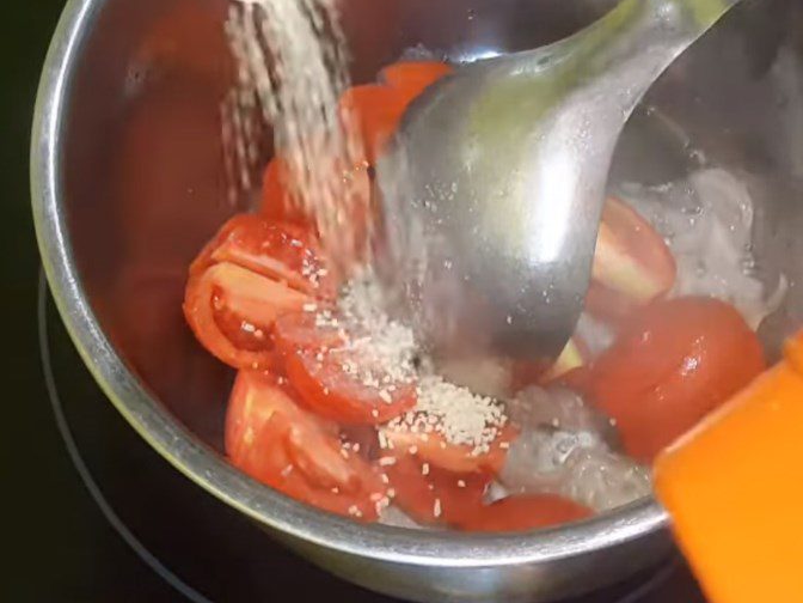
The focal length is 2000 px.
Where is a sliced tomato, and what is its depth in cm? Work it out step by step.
Position in the image: (673, 370)
Endpoints: (610, 416), (742, 317)
Size in the image = √((742 - 610)² + (416 - 317)²) = 165 px
Actual size ≈ 4.1 cm
Distance = focal length · actual size / size in the image = 2000 · 4.1 / 165 = 49.7 cm
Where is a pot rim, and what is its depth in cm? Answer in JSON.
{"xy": [54, 182], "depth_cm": 46.2}
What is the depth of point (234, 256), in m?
0.52
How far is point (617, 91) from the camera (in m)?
0.48
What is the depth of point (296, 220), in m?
0.54
